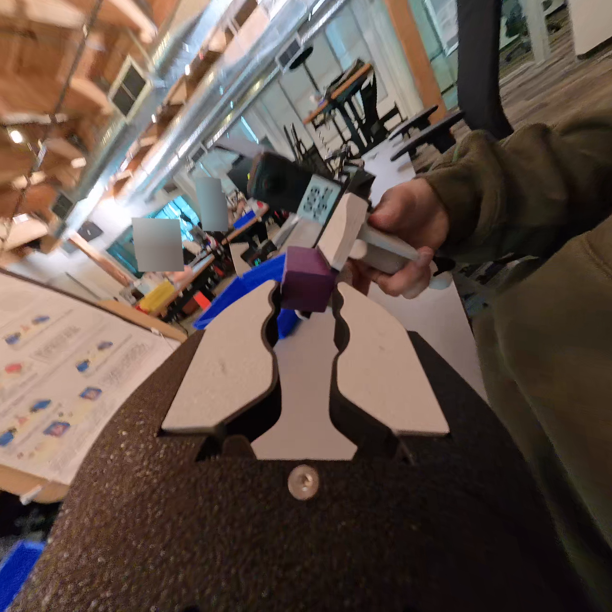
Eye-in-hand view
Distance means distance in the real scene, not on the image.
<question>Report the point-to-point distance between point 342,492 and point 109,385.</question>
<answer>around 0.57 metres</answer>
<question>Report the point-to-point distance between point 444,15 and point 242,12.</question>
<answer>around 4.84 metres</answer>
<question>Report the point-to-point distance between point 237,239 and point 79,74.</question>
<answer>around 2.94 metres</answer>
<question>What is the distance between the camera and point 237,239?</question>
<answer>around 3.84 metres</answer>
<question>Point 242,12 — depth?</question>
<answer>around 4.27 metres</answer>
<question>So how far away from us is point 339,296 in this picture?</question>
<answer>around 0.11 metres</answer>
